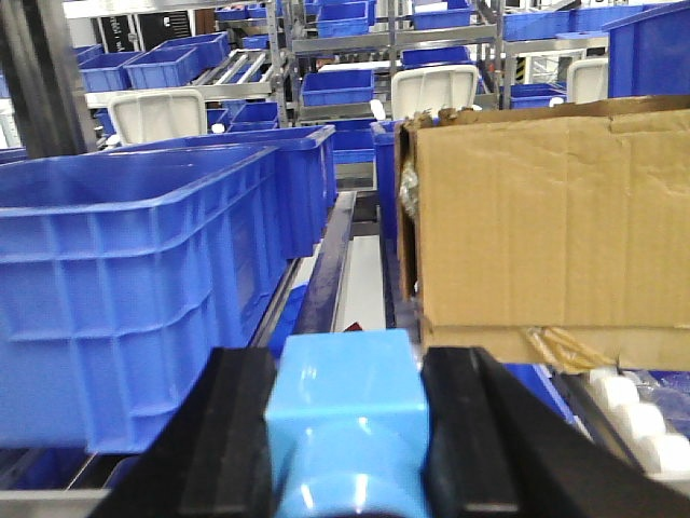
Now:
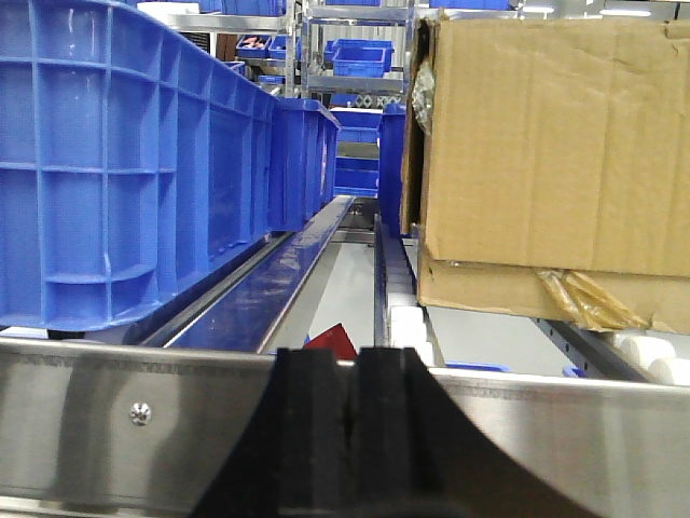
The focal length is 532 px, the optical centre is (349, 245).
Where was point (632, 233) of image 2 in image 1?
[596, 294]
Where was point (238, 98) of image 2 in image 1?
[247, 177]
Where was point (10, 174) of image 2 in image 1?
[89, 338]
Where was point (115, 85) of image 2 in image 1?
[162, 257]
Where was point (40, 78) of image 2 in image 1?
[104, 268]
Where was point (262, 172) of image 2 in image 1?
[272, 219]
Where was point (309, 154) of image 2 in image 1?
[311, 184]
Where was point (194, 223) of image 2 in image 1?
[227, 313]
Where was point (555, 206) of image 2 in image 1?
[530, 277]
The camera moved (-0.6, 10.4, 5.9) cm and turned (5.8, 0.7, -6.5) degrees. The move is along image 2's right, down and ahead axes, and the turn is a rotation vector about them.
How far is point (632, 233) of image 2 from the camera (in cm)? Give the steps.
Match in image 1: (596, 294)
Lens distortion: small
Without the rotation = (596, 294) rotated by (-5.8, -0.7, 6.5) degrees = (582, 376)
Parallax in y = 376 - 233 = 143 px
Pixels from centre = 376 - 245 = 131 px
Depth = (focal length × move down - pixels from centre × move ahead) / parallax = (532 × 10.4 - 131 × 5.9) / 143 = (5532.8 - 772.9) / 143 = 4759.9 / 143 = 33.3 cm
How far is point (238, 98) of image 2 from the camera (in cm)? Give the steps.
Match in image 1: (247, 177)
Lens distortion: small
Without the rotation = (247, 177) rotated by (-5.8, -0.7, 6.5) degrees = (246, 220)
Parallax in y = 220 - 98 = 122 px
Pixels from centre = 220 - 245 = -25 px
Depth = (focal length × move down - pixels from centre × move ahead) / parallax = (532 × 10.4 - (-25) × 5.9) / 122 = (5532.8 - (-147.5)) / 122 = 5680.3 / 122 = 46.6 cm
